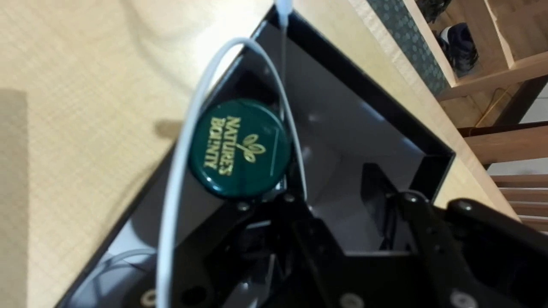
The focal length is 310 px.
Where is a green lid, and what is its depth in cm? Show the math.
Pixel: (240, 150)
Opposite edges: (227, 197), (255, 100)
Span in the image = √((255 − 227)² + (197 − 100)²) = 101 px
True span ≈ 4.4 cm
Depth = focal length × true span ÷ span in the image = 310 × 4.4 ÷ 101 = 13.5 cm
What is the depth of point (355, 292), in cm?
7.1
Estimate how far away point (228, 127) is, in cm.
13.4
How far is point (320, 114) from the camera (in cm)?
21.7
